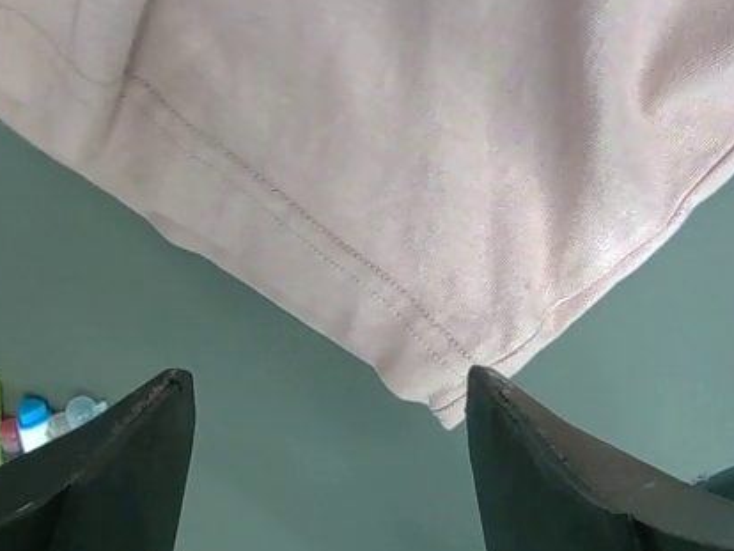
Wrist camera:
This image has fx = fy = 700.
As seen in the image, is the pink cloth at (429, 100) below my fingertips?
No.

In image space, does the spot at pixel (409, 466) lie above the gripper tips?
No.

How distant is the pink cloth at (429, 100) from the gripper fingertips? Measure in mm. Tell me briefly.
Estimated at 82 mm.

